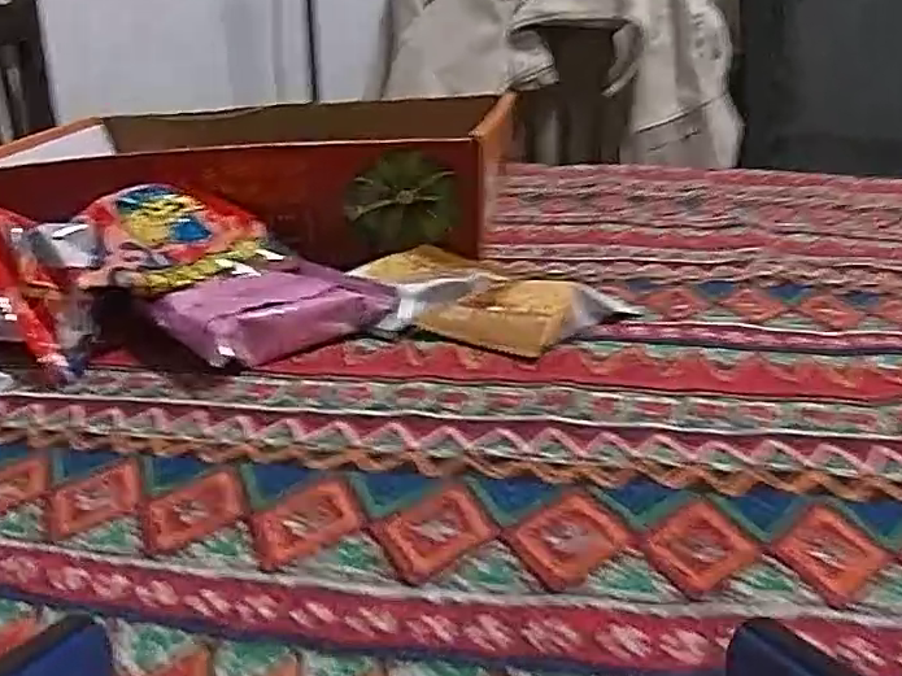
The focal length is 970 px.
For the pink packet at pixel (230, 319) to end up where the cardboard box at pixel (345, 178) is, the camera-frame move is 3.6 centimetres to the right, 7.9 centimetres up and 10.3 centimetres forward.
Toward the cardboard box at pixel (345, 178), the snack packet at pixel (504, 313) must move in the image in this vertical direction: up.
The snack packet at pixel (504, 313), compared to the cardboard box at pixel (345, 178), appears on the right side in the image.
